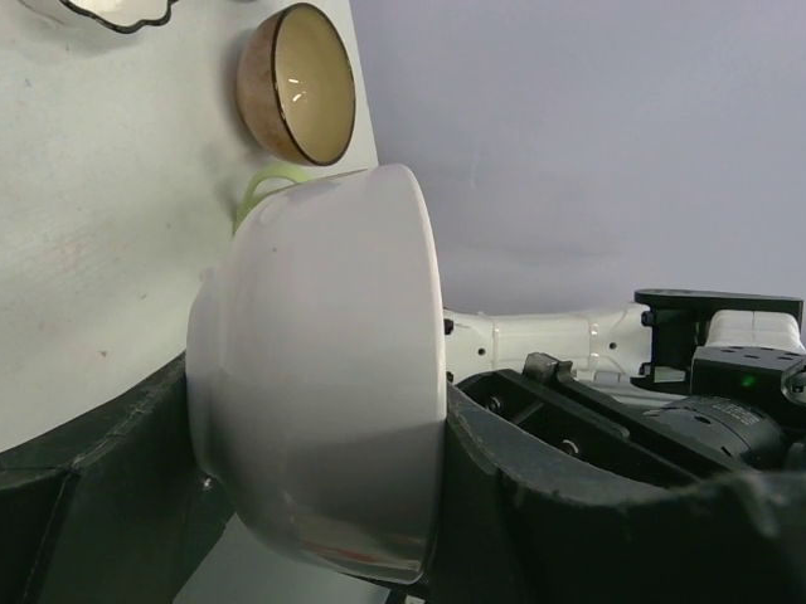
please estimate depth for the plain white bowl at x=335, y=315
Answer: I'd estimate 105 mm.
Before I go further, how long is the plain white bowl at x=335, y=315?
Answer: 86 mm end to end.
